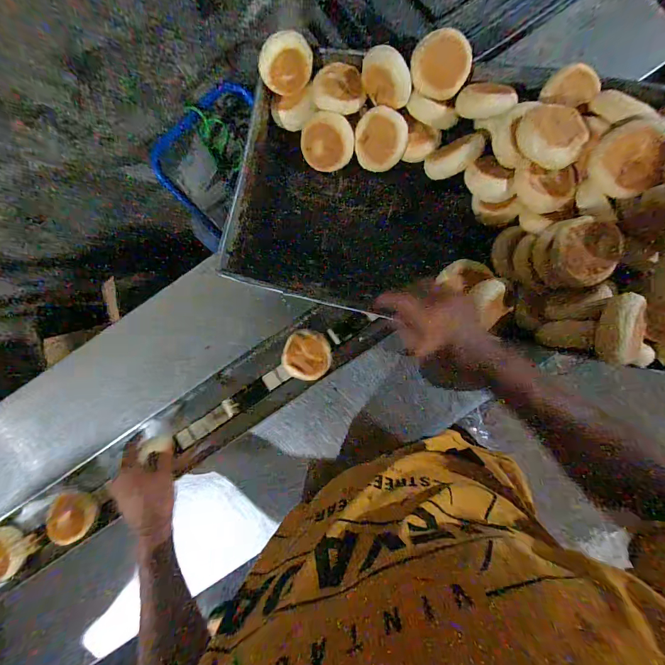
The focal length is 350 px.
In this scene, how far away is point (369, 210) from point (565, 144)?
269mm

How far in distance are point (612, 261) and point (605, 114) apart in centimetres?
19.0

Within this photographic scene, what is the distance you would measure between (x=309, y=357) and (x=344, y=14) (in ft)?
1.60

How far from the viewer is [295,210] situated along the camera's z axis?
0.56 m

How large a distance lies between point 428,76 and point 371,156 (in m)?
0.13

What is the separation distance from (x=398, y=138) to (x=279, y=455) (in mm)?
524

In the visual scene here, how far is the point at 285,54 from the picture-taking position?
505 mm

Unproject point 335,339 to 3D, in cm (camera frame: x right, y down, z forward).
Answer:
(0.5, 1.1, 57.0)

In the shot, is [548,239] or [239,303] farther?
[239,303]

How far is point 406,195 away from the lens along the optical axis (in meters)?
0.56

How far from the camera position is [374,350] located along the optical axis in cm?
56.9

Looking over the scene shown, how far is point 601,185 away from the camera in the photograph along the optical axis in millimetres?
450

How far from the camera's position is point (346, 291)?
0.57 metres

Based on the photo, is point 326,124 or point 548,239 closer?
point 548,239

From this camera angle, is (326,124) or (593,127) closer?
(593,127)

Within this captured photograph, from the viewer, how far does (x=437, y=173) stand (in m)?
0.53

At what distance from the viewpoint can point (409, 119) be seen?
54.5 centimetres

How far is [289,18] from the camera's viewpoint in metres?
0.48

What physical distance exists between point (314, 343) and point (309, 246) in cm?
15.6

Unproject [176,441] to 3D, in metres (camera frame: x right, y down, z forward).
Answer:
(-0.262, 0.183, 0.595)

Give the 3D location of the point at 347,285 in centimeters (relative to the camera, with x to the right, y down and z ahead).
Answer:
(2.5, -7.6, 56.9)
